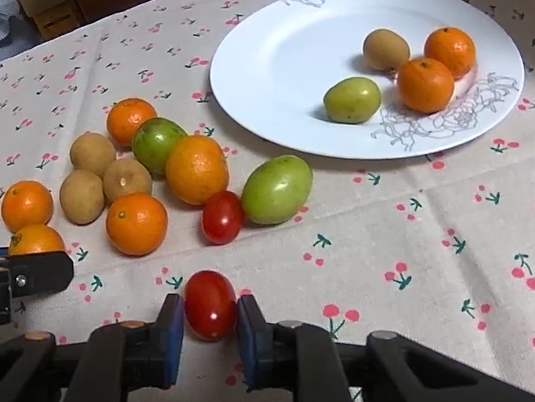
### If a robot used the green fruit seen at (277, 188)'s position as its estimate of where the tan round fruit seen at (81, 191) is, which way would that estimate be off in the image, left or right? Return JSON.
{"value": "right"}

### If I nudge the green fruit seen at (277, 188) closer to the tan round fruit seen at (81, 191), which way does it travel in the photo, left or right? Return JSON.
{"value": "left"}

